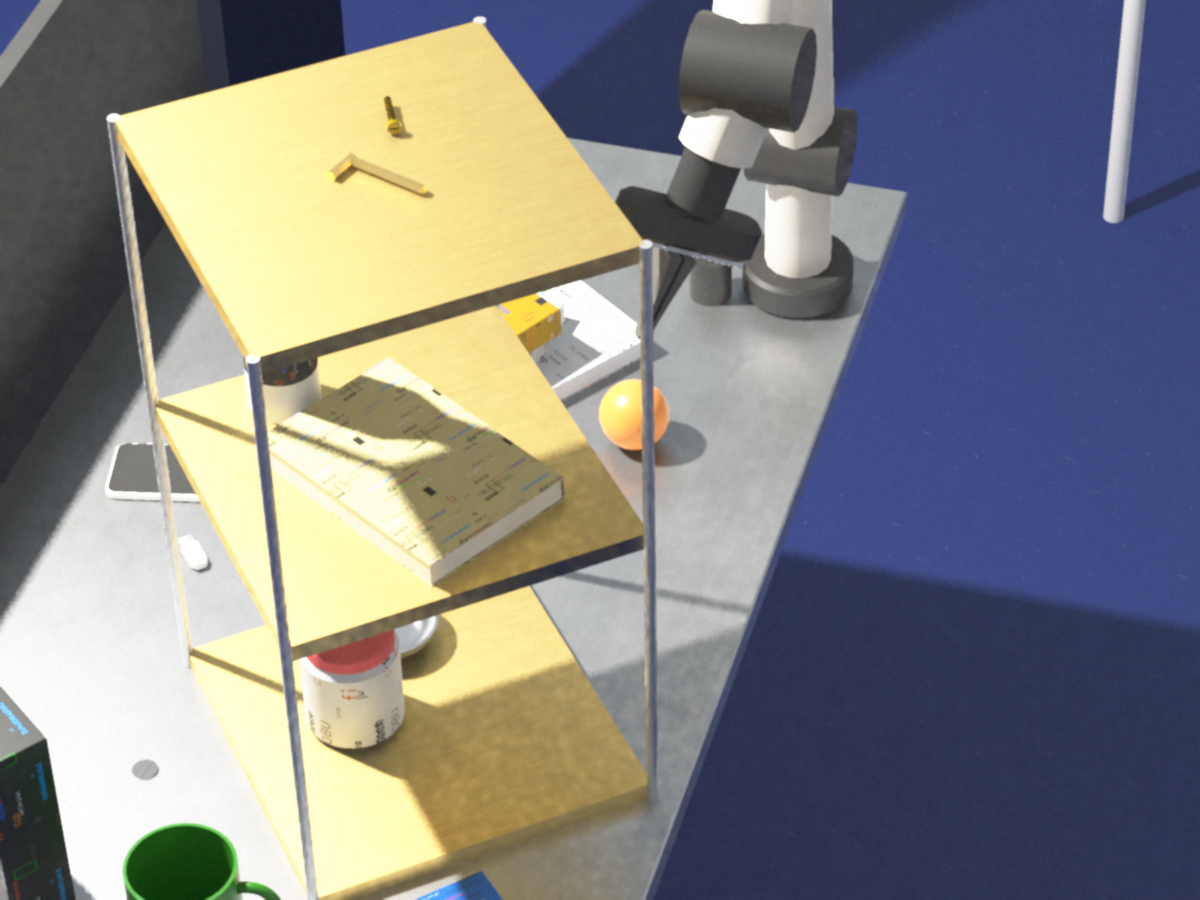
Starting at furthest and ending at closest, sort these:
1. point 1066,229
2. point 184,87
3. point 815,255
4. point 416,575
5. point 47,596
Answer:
point 1066,229, point 184,87, point 815,255, point 47,596, point 416,575

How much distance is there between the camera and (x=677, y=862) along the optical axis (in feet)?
13.07

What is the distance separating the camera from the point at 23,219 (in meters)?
3.31

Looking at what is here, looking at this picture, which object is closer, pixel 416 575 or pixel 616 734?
pixel 416 575

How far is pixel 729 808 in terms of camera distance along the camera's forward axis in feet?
13.27

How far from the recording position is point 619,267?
99.68 inches

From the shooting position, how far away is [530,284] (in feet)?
8.22

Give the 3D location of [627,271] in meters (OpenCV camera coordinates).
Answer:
(0.027, -0.177, 3.448)

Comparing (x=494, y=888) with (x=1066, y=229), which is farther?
(x=1066, y=229)

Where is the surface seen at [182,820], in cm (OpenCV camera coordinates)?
(-35.0, 31.0, 291.0)

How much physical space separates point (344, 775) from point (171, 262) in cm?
74.9

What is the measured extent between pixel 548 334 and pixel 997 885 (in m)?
1.02

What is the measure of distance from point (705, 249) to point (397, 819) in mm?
539

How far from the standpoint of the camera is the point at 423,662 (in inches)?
118.94

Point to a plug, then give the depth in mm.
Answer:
(193, 552), 3140 mm

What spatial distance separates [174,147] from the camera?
262.8 cm

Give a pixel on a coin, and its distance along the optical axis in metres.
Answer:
(144, 769), 2.951 metres

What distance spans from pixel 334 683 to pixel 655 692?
272 millimetres

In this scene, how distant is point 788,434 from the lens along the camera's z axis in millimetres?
3261
